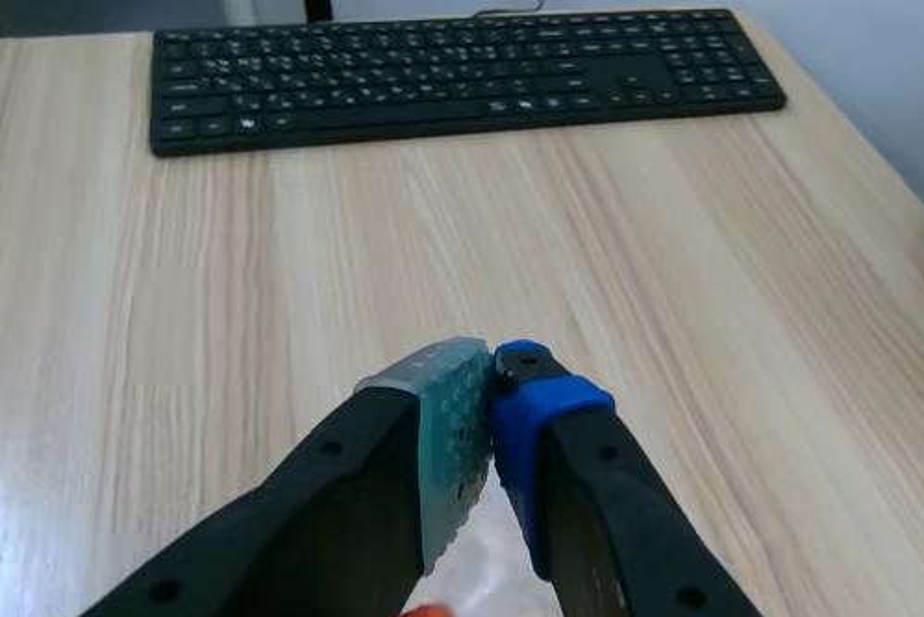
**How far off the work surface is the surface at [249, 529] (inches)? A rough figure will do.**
Its height is 8 inches.

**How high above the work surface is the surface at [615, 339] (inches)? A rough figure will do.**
Its height is 0 inches.

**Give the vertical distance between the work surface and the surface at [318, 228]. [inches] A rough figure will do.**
It's 0 inches up.

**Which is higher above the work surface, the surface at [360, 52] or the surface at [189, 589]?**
The surface at [189, 589] is higher.

